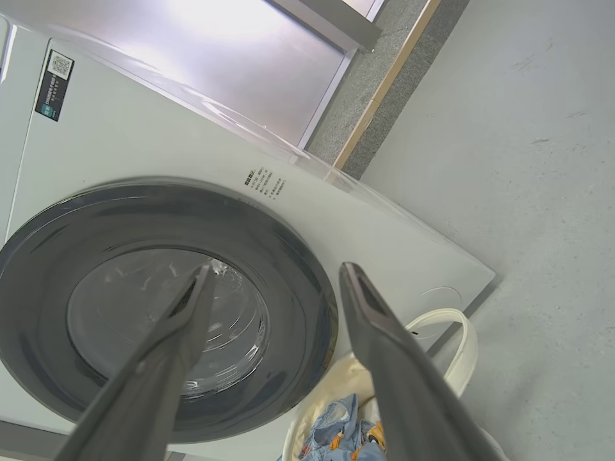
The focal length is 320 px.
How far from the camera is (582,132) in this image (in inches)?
22.01

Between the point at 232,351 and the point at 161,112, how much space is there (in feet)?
1.292

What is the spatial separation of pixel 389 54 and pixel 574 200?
765 millimetres

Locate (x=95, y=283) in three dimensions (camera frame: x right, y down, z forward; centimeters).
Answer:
(-28.5, 7.1, 39.6)

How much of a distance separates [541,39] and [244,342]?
87.6 cm

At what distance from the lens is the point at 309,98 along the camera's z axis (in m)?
1.321

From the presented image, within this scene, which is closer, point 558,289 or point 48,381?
point 48,381

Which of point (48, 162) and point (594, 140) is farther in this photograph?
point (594, 140)

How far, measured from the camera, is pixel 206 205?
1.111 ft

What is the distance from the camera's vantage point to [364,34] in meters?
1.154

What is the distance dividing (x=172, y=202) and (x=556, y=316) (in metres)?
0.552

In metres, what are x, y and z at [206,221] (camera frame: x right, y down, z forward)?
(-0.116, -0.010, 0.352)

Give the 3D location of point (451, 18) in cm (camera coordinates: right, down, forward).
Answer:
(44.0, -65.1, 99.0)

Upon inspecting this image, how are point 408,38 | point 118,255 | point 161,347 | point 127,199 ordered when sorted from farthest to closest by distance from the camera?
point 408,38 → point 118,255 → point 127,199 → point 161,347

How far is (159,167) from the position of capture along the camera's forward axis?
1.138 feet

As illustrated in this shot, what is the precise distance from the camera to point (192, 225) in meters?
0.353

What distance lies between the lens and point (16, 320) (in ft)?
1.167

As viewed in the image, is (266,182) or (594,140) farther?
(594,140)

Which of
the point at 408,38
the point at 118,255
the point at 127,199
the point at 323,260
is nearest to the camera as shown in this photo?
the point at 127,199

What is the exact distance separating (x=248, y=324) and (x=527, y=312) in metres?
0.438

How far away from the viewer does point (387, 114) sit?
106.6 centimetres

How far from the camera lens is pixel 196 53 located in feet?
3.738

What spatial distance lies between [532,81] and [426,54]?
423 millimetres
